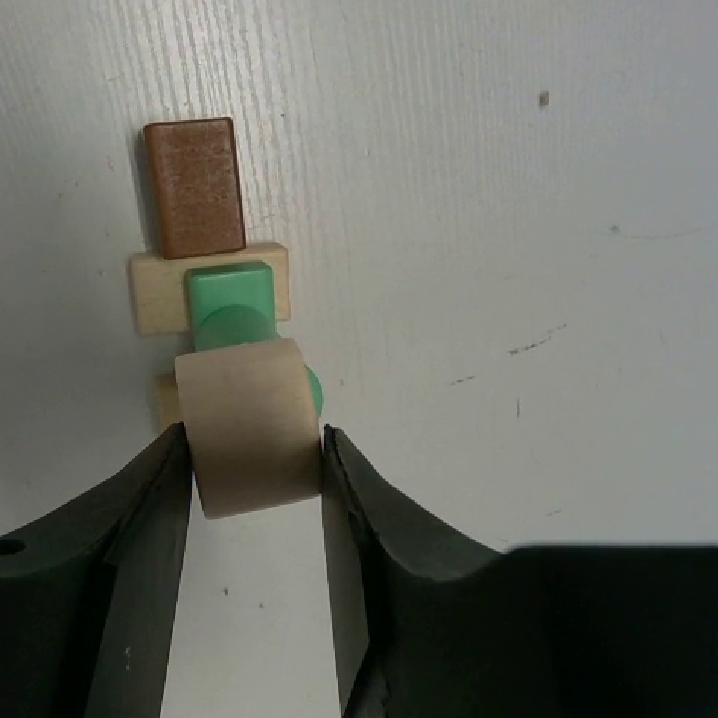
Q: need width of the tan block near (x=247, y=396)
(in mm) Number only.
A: 30
